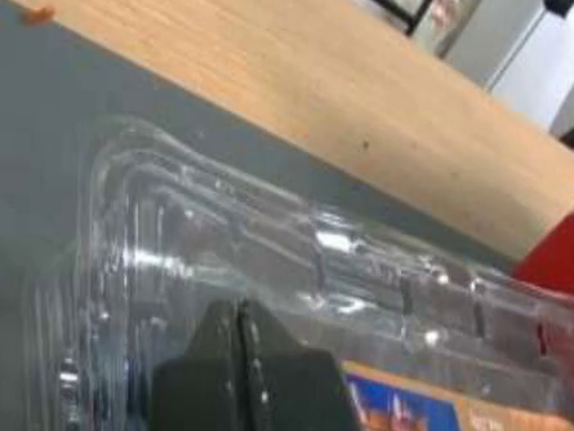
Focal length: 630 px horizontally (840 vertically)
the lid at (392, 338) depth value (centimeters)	21.4
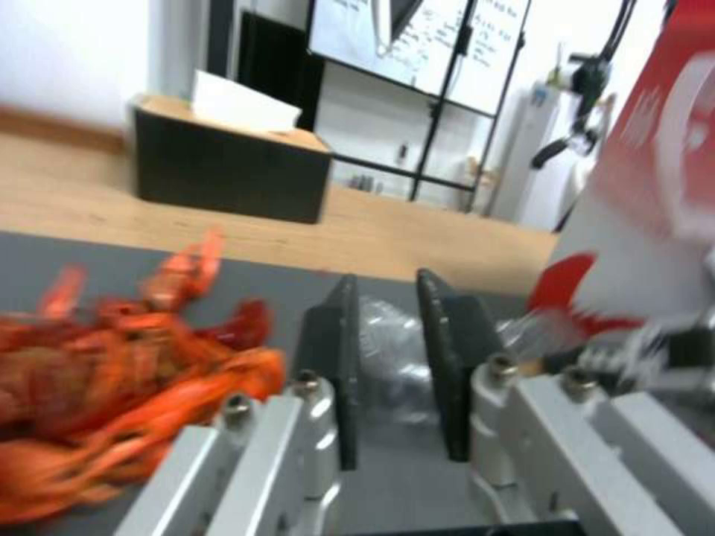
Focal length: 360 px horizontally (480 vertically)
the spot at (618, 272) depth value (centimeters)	35.7
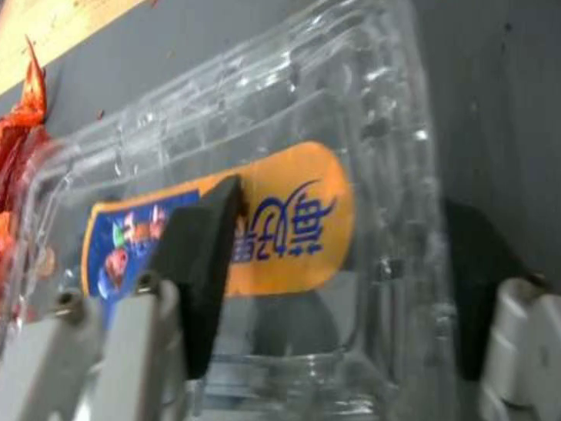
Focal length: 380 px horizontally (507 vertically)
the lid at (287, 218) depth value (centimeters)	14.0
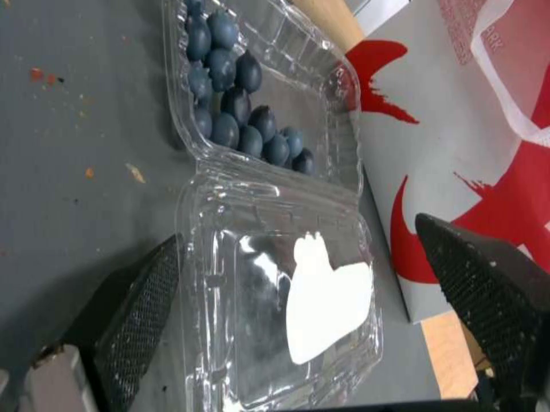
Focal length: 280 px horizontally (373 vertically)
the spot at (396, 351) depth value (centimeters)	28.8
